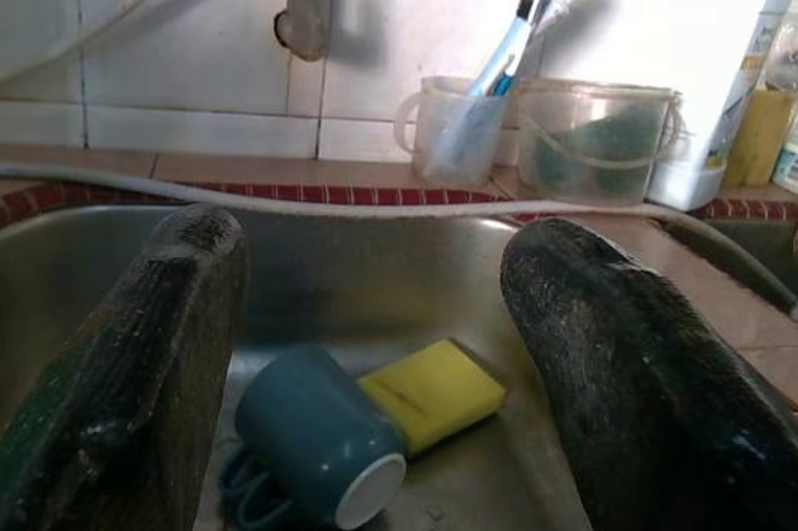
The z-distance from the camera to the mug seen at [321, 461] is 14 inches.
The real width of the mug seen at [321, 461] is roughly 4 inches.
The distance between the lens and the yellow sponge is 18 inches.
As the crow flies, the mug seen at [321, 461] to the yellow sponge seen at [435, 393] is 5 inches.
